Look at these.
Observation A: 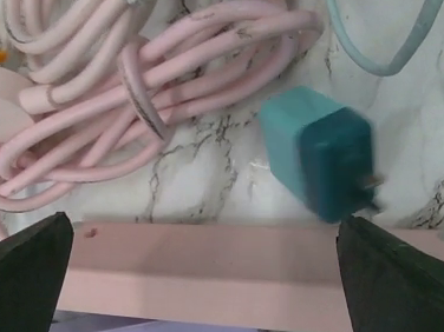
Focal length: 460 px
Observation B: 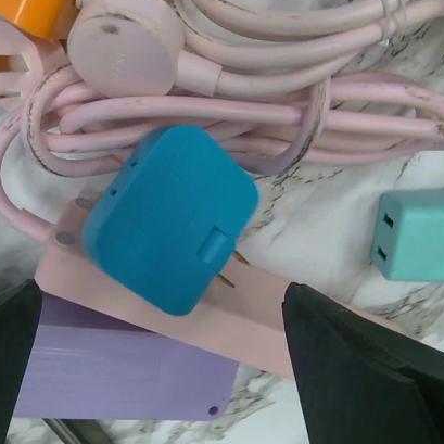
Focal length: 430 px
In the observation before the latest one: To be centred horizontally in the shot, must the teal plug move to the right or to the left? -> left
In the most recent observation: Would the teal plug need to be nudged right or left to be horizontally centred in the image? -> left
